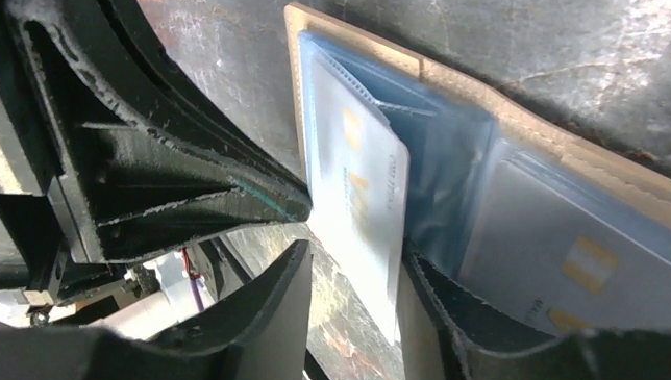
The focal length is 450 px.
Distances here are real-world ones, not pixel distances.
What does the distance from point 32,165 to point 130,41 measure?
4.4 centimetres

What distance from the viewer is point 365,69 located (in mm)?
123

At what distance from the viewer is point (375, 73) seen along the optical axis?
12.1 cm

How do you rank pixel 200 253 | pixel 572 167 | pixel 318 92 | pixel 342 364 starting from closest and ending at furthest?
pixel 572 167
pixel 318 92
pixel 342 364
pixel 200 253

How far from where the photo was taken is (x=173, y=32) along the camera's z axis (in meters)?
0.28

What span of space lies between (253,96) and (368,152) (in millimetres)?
112

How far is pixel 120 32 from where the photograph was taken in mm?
129

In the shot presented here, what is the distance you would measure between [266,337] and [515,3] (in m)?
0.08

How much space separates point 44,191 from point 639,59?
0.453ft

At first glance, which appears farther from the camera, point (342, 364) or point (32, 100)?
point (342, 364)

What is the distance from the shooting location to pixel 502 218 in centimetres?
10.6

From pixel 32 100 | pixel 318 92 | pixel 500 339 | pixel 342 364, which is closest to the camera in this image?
pixel 500 339

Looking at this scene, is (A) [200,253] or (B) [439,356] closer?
(B) [439,356]

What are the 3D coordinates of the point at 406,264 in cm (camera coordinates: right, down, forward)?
(2.0, 2.0, 12.1)

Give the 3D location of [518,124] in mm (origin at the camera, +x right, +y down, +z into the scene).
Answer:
(40, -14, 96)

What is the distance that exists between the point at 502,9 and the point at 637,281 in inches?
2.41

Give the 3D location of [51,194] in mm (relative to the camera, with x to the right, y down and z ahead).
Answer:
(-82, 1, 133)

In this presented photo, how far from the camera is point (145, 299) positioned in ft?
3.19

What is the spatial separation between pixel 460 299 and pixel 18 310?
0.40 metres

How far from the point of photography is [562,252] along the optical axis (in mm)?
95

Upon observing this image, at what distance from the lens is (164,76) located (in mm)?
143

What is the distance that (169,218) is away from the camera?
17.3 cm

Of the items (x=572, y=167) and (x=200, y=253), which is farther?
(x=200, y=253)
